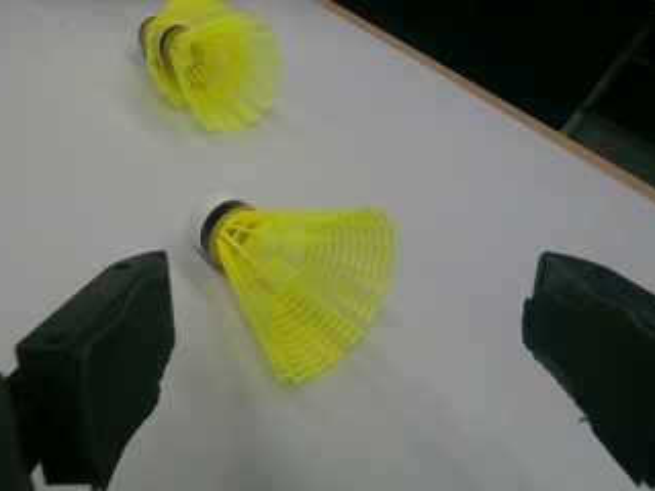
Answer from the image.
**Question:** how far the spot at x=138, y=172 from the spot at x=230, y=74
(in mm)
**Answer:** 93 millimeters

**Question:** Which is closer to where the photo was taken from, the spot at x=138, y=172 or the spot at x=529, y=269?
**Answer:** the spot at x=138, y=172

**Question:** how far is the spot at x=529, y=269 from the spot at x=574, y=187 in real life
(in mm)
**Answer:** 138 millimeters

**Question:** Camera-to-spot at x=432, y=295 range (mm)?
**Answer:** 214 millimeters

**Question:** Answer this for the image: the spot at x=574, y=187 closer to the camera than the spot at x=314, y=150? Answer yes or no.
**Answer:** no

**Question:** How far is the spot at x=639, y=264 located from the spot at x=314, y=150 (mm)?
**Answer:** 222 millimeters

